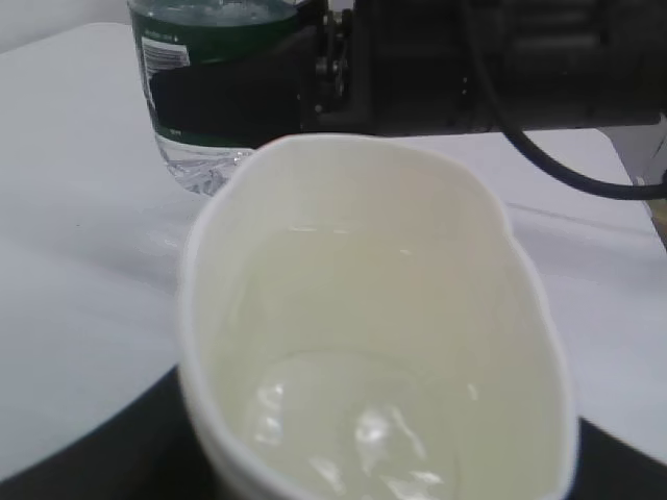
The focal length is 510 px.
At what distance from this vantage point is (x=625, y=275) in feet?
1.053

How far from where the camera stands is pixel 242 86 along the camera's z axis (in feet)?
0.623

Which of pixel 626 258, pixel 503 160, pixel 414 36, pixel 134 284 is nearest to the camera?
pixel 414 36

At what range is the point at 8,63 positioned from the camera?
1.489 feet

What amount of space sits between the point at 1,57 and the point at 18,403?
388 millimetres

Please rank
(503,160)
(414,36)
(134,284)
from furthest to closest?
(503,160) → (134,284) → (414,36)

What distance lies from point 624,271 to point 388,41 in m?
0.237

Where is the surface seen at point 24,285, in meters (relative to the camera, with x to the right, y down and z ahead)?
(-0.145, 0.025, 0.243)

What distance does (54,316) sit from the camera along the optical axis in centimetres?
23.2

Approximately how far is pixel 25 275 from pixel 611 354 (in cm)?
29.1

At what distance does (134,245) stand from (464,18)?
0.659ft

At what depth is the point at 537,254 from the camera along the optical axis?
32.4 centimetres

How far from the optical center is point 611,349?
10.34 inches

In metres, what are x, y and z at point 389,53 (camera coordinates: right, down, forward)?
(0.019, -0.062, 0.179)

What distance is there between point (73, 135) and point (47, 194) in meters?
0.077

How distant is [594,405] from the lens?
232 millimetres

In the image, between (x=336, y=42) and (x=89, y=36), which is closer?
(x=336, y=42)

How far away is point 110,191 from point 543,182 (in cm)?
31.9

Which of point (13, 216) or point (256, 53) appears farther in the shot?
point (13, 216)

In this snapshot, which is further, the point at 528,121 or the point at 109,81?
the point at 109,81

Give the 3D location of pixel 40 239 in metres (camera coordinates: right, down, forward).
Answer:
(-0.154, 0.003, 0.272)

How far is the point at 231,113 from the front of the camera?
0.639 ft

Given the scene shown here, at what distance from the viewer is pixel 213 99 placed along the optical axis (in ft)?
0.635
